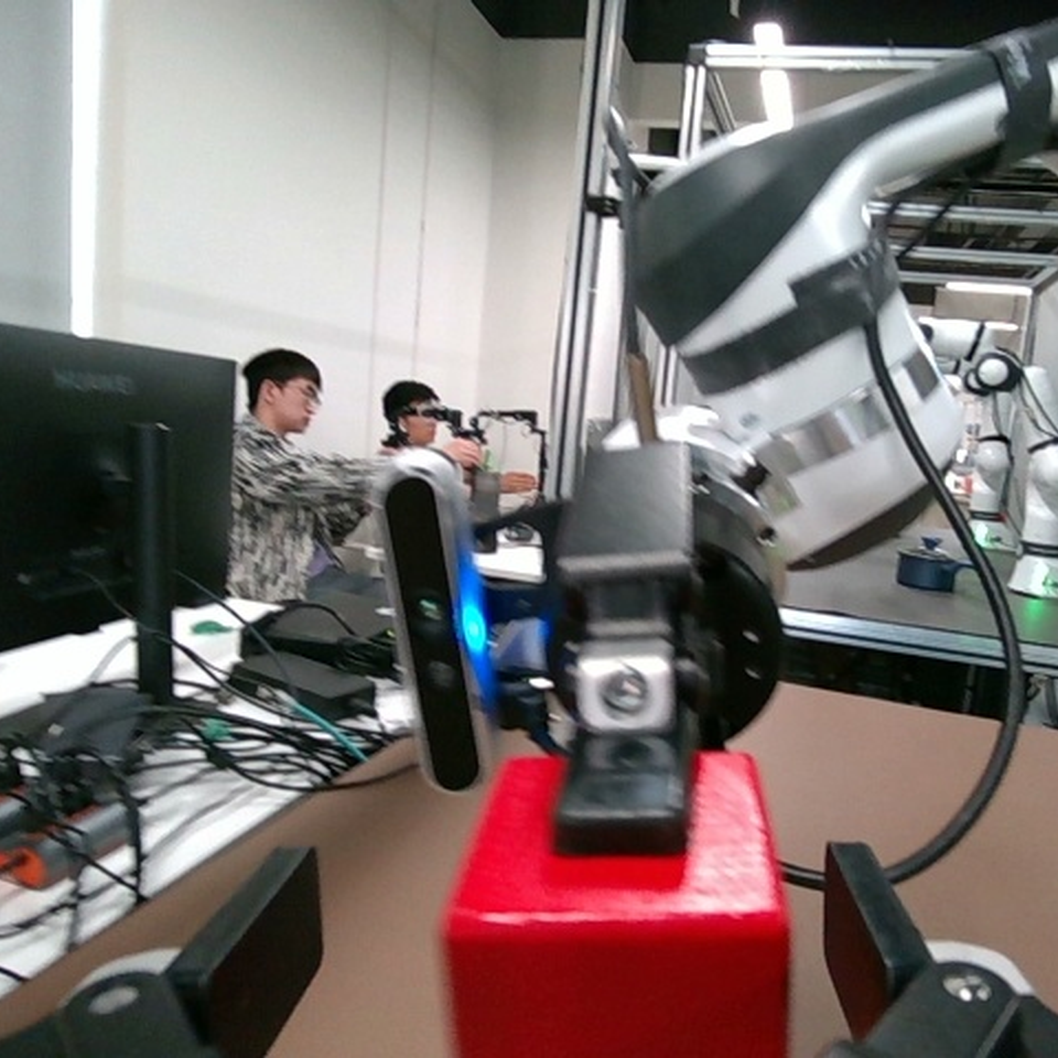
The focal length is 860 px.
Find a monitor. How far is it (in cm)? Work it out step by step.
Pixel: (73, 457)
Edges: (49, 637), (81, 341)
Apparent size = sqrt((81 - 49)^2 + (637 - 341)^2) = 298 px
Physical size ≈ 30.9 cm
Depth = focal length * physical size / apparent size = 860 * 30.9 / 298 = 89.2 cm
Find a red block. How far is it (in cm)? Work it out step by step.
Pixel: (655, 957)
Edges: (450, 905), (785, 905)
Apparent size = 785 - 450 = 335 px
Physical size ≈ 6.4 cm
Depth = focal length * physical size / apparent size = 860 * 6.4 / 335 = 16.4 cm
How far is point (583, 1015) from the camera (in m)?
0.160
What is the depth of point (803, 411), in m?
0.371
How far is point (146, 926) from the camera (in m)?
0.604
